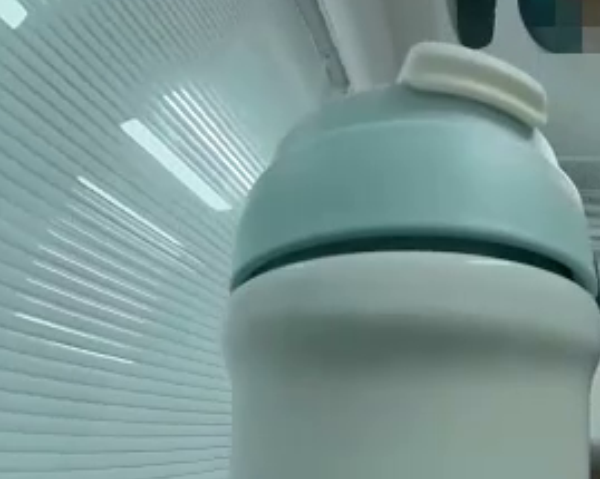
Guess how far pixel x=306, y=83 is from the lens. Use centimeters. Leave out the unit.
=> 114.6
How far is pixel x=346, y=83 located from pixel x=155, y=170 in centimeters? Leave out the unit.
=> 108.5
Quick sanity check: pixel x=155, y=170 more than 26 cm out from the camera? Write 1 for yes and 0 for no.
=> 1
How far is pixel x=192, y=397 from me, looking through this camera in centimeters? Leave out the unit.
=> 55.7
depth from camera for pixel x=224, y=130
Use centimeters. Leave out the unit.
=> 76.0
